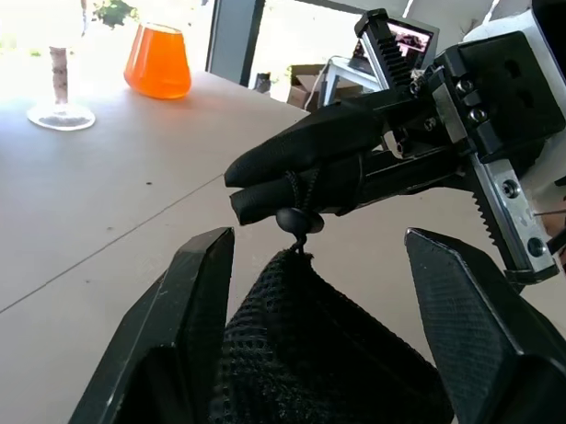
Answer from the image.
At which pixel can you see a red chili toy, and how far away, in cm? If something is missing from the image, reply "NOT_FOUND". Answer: NOT_FOUND
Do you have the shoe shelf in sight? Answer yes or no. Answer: no
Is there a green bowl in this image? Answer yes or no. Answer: no
Locate the toggle and estimate the distance from the camera (cm). If something is missing from the image, reply "NOT_FOUND". Answer: (299, 220), 10.7 centimetres
